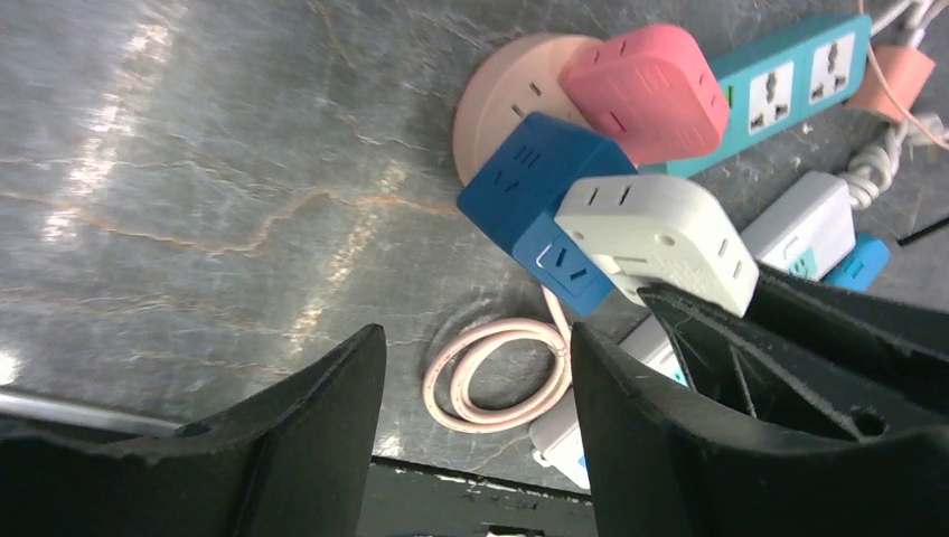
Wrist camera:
Reading the picture as a north-up map, is the teal power strip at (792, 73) further south than the white plug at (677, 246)?
A) no B) yes
A
On which side should I place a label so it sits over the teal power strip, left or right?
A) left B) right
B
If x were measured rightward from the left edge, which of the white plug and the image centre would have the higher x, the centre or the object?
A) the centre B) the object
B
Suppose the wrist-camera picture is spun 180 degrees. Of the white plug or the teal power strip, which ends up closer to the image's bottom?
A) the white plug B) the teal power strip
B
Which word, left or right, makes 'the white plug is not to the ___ of the gripper' false from the camera's view?
A) right B) left
A
